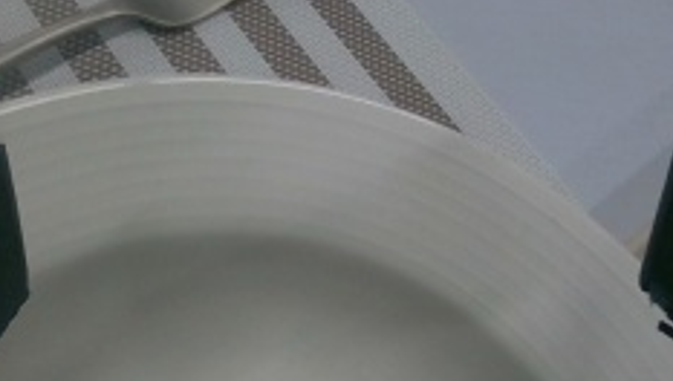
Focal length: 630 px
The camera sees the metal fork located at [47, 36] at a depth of 15.9cm.
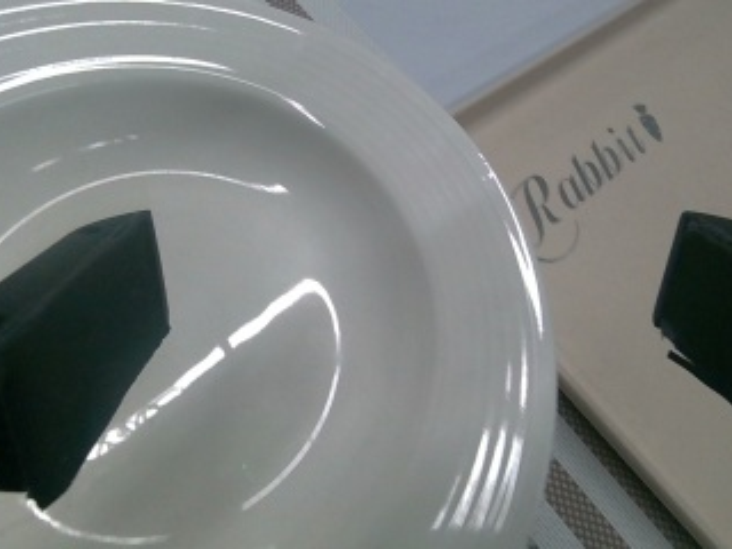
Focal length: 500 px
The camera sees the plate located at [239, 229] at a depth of 16.3cm.
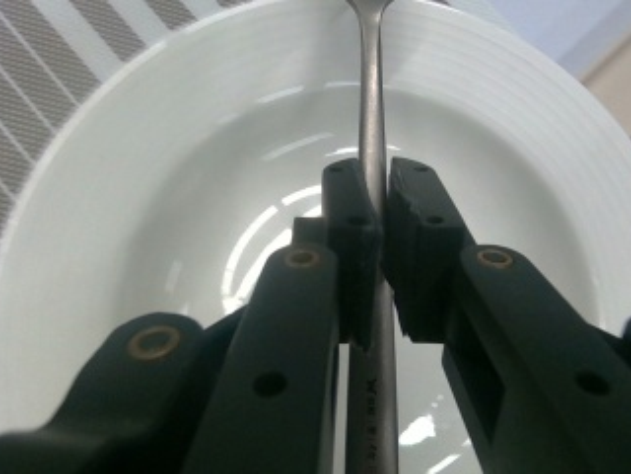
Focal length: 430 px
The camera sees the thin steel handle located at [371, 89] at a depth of 12.3cm.
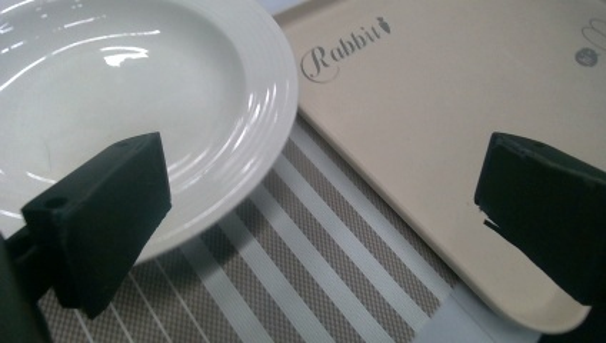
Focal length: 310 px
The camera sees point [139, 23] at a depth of 21.1cm.
